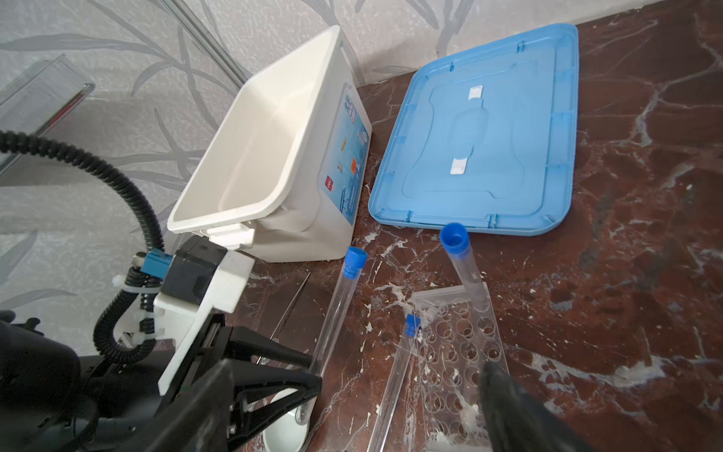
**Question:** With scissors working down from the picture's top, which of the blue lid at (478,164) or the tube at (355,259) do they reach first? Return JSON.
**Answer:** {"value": "the blue lid"}

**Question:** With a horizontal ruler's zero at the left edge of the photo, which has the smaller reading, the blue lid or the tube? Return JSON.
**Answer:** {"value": "the tube"}

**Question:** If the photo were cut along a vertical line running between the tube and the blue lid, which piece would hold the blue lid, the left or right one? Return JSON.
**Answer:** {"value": "right"}

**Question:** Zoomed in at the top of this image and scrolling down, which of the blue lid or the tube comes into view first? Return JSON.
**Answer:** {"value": "the blue lid"}

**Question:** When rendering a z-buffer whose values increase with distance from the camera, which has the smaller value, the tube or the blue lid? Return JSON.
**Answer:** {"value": "the tube"}

